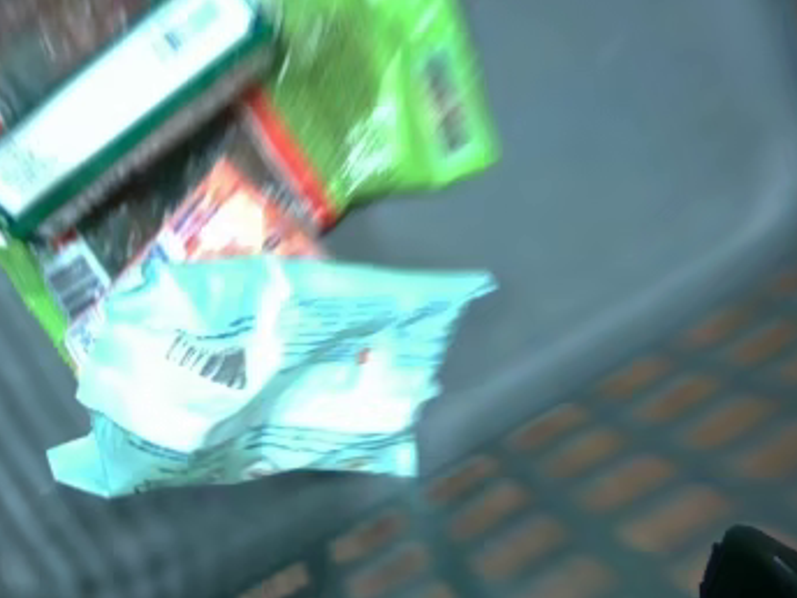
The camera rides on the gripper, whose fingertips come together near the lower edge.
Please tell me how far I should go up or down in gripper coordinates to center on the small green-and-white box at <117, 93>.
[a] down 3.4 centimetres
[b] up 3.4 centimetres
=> b
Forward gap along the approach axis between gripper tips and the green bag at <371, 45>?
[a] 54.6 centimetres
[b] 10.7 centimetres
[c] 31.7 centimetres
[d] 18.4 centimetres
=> d
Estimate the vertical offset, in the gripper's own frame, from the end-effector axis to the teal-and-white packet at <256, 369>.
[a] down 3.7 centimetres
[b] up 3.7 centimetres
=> a
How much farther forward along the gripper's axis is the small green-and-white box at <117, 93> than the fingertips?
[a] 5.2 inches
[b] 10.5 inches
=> a
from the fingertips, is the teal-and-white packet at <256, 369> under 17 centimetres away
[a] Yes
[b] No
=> a
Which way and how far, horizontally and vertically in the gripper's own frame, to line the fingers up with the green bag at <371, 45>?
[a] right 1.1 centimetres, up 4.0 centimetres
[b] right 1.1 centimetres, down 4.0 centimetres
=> a
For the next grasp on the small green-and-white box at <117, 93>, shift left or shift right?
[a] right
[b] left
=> b
